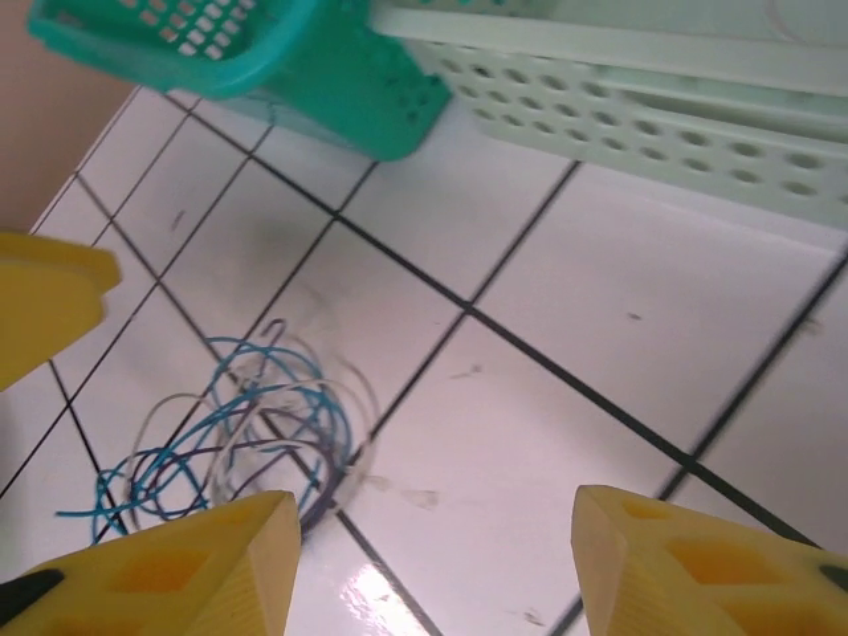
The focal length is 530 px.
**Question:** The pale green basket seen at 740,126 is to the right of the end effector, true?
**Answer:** yes

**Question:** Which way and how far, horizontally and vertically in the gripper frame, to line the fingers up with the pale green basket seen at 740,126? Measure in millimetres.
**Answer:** 83 millimetres to the right, 58 millimetres up

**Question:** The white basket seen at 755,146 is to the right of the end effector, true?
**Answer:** yes

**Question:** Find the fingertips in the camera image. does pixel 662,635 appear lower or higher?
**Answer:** lower

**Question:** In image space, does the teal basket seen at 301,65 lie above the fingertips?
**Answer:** yes

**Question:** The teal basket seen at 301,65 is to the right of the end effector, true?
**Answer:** no

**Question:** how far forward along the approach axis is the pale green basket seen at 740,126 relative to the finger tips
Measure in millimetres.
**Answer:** 81 millimetres

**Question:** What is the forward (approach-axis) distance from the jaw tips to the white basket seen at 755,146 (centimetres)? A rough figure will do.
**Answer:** 8 centimetres

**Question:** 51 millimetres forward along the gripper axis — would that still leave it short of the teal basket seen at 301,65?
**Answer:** yes

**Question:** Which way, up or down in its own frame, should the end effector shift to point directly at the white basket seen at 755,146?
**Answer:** up

